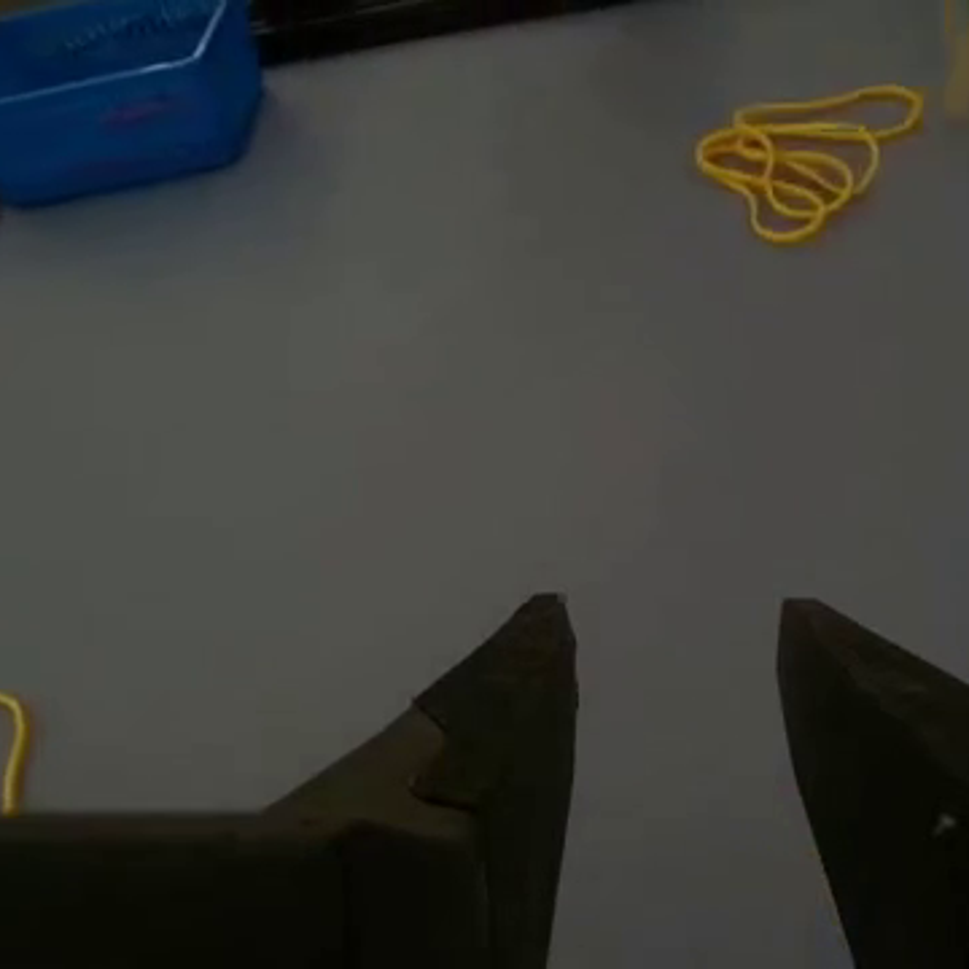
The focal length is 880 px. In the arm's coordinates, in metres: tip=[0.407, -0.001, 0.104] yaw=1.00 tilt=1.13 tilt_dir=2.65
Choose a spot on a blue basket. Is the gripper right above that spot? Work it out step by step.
Blue basket: at (90, 98)
Spot straight below the gripper: (735, 917)
Offset right in the image ≈ -0.255 m
Offset up in the image ≈ 0.343 m
Image right, in the arm's axes = (cos(yaw), sin(yaw)) = (cos(1.00), sin(1.00)) = (0.540, 0.841)
Image up, in the arm's axes = (-sin(yaw), cos(yaw)) = (-0.841, 0.540)
Move = offset right * image right + offset up * image up = -0.255 * (0.540, 0.841) + 0.343 * (-0.841, 0.540) = (-0.426, -0.029) m
New position = tip + move = (0.407, -0.001) + (-0.426, -0.029) = (-0.019, -0.030) m
Distance to move = sqrt((-0.426)^2 + (-0.029)^2) = 0.427 m
Lined up (within 0.02 m)? 0.427 >= 0.02, so no
